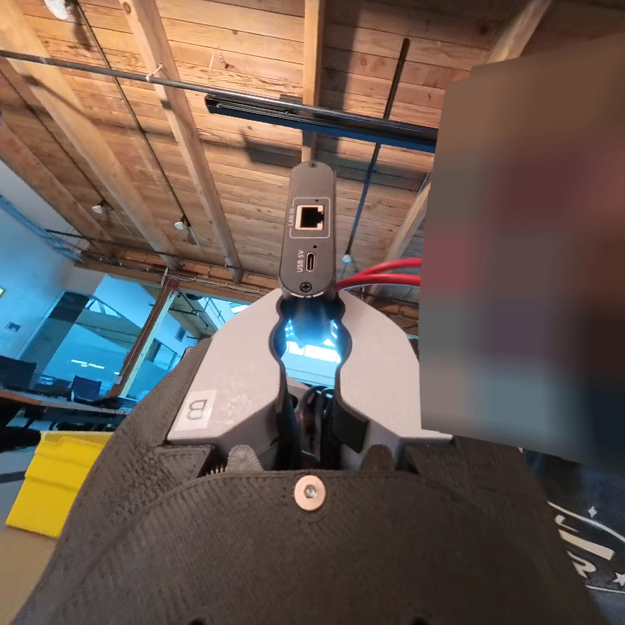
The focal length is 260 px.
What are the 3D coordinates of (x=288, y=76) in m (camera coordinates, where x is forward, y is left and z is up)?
(2.139, 0.198, 1.924)

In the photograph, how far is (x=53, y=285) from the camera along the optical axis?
4.686 m

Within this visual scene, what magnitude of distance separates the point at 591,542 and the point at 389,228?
3506 mm

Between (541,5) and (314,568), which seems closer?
(314,568)

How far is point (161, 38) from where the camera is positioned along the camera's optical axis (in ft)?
6.636

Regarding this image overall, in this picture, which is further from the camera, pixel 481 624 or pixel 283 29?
pixel 283 29

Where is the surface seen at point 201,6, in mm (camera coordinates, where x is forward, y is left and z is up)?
(1875, 797, 2191)

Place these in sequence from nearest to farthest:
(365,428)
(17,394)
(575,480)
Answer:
(365,428), (575,480), (17,394)

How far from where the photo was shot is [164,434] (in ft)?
0.208

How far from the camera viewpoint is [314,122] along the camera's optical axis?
201.6 cm

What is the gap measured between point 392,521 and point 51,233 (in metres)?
6.060

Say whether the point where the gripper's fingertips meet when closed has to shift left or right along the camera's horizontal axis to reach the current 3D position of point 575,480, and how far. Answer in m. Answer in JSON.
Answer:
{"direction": "right", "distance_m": 0.232}

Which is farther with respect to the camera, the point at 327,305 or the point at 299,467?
the point at 299,467

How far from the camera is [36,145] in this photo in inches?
129.28

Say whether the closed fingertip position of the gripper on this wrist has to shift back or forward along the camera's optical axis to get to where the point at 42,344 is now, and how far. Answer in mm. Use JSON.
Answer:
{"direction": "forward", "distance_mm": 4297}

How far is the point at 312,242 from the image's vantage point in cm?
10.8

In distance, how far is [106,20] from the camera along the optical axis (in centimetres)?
205.7

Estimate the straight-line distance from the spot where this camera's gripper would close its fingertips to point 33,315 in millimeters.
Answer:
6392

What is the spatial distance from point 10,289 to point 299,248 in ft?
20.073

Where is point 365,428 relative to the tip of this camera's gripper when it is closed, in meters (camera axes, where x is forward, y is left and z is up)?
(-0.076, -0.014, -0.040)

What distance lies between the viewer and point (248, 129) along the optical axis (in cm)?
259.3

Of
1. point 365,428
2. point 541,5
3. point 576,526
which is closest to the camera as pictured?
point 365,428

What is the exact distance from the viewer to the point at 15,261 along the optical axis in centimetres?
403.4

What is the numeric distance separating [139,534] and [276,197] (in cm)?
360.2

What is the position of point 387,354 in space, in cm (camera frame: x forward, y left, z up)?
(8.6, -2.5, -1.4)

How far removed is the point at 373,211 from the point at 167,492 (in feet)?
11.359

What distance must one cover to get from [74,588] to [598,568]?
29.1cm
